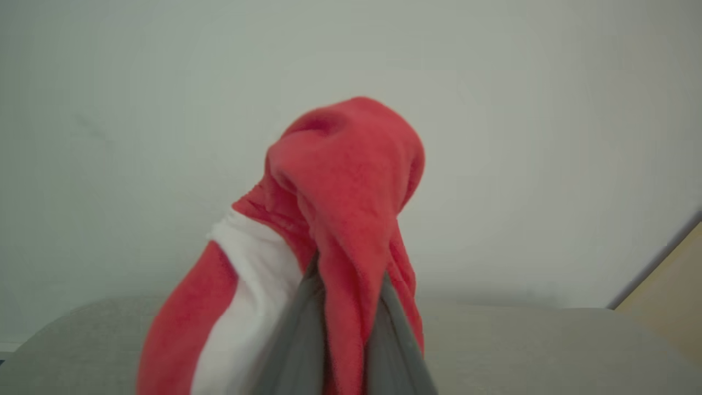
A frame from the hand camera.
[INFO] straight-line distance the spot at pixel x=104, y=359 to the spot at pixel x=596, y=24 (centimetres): 60.4
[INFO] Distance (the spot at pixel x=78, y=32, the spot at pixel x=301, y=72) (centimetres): 18.5
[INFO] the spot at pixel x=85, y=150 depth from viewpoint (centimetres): 25.2
